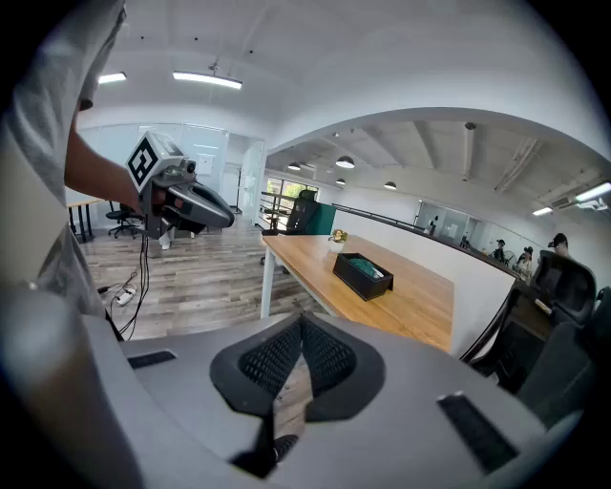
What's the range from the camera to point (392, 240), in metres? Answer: 1.194 m
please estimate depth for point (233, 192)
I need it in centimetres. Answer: 509.7 cm
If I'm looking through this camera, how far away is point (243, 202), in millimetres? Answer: 4690 mm
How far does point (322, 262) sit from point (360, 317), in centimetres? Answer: 35.6 cm
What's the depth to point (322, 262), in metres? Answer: 0.715 m
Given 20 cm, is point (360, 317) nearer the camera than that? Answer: No
